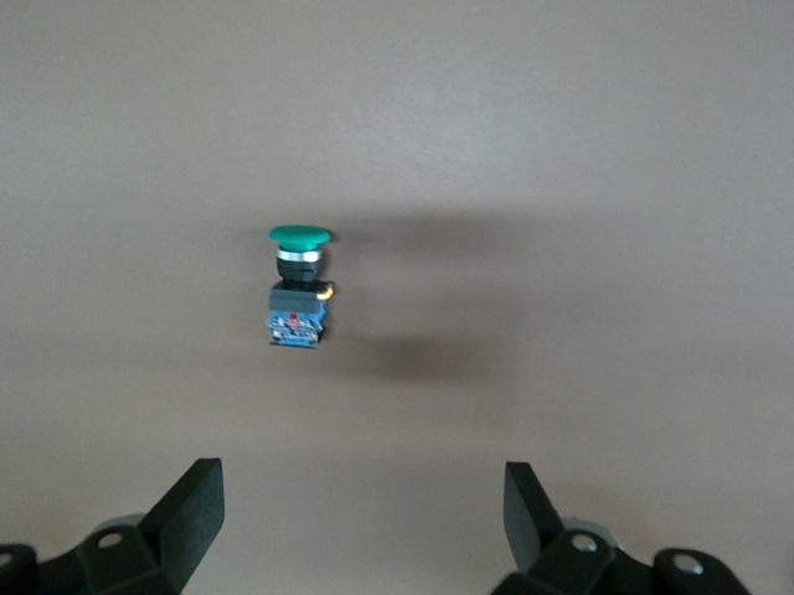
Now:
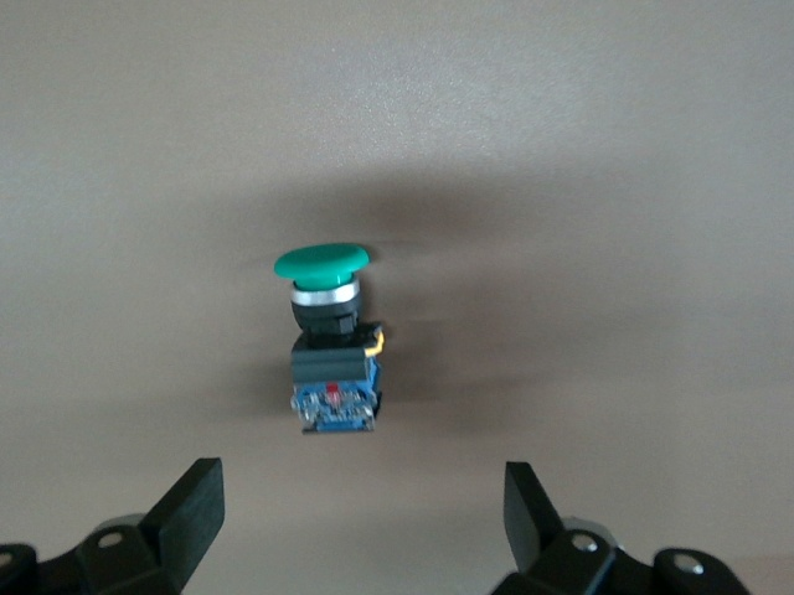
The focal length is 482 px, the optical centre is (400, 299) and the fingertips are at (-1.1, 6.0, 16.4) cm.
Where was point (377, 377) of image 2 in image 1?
[325, 316]
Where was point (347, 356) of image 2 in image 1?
[306, 297]
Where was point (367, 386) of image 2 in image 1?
[315, 318]
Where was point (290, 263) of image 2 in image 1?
[281, 232]
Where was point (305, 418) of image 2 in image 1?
[273, 334]
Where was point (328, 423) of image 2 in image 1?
[287, 339]
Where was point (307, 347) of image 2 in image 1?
[282, 287]
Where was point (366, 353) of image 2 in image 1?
[318, 297]
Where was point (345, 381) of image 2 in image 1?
[302, 313]
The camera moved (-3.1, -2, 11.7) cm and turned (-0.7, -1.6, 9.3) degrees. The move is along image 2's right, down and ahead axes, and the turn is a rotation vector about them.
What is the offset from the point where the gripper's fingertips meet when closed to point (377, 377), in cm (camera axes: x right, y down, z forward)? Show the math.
Match in image 1: (325, 316)
Lens distortion: small
Without the rotation = (325, 316) rotated by (0.7, 1.6, -9.3) degrees = (342, 321)
Shift in y = 321 − 377 = -56 px
Pixels from centre = 321 − 299 = 22 px
Depth = (focal length × move down − pixels from centre × move ahead) / shift = (482 × (-2) − 22 × 11.7) / (-56) = (-964 − 257.4) / (-56) = -1221.4 / (-56) = 21.8 cm
Right of the camera = (x − centre x) × depth / focal length = (377 − 400) × 21.8 / 482 = -1.0 cm
Down from the camera = (y − centre y) × depth / focal length = (377 − 299) × 21.8 / 482 = 3.5 cm
From the fingertips = (right, down, depth) − fingertips = (-1.0, 3.5, 21.8) − (-1.1, 6.0, 16.4) = (0.1, -2.5, 5.4) cm
Between the fingers? no
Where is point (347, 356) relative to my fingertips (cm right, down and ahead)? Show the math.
Match in image 1: (306, 297)
Lens distortion: small
Without the rotation = (306, 297) rotated by (0.7, 1.6, -9.3) degrees = (320, 305)
Shift in y = 305 − 356 = -51 px
Pixels from centre = 305 − 299 = 6 px
Depth = (focal length × move down − pixels from centre × move ahead) / shift = (482 × (-2) − 6 × 11.7) / (-51) = (-964 − 70.2) / (-51) = -1034.2 / (-51) = 20.3 cm
Right of the camera = (x − centre x) × depth / focal length = (347 − 400) × 20.3 / 482 = -2.2 cm
Down from the camera = (y − centre y) × depth / focal length = (356 − 299) × 20.3 / 482 = 2.4 cm
From the fingertips = (right, down, depth) − fingertips = (-2.2, 2.4, 20.3) − (-1.1, 6.0, 16.4) = (-1.1, -3.6, 3.9) cm
Between the fingers? no
